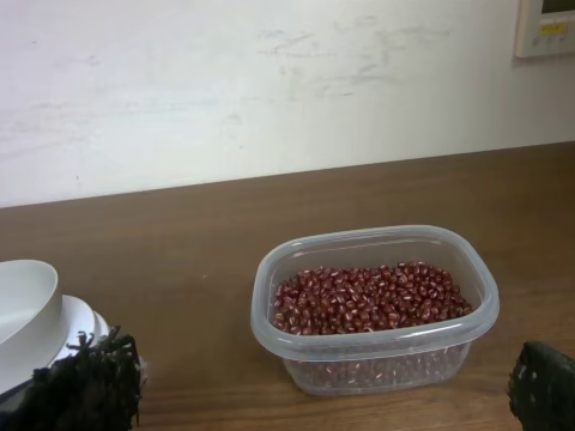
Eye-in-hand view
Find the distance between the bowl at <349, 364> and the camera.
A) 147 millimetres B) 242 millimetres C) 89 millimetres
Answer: B
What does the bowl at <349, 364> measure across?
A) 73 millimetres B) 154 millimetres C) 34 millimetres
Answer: B
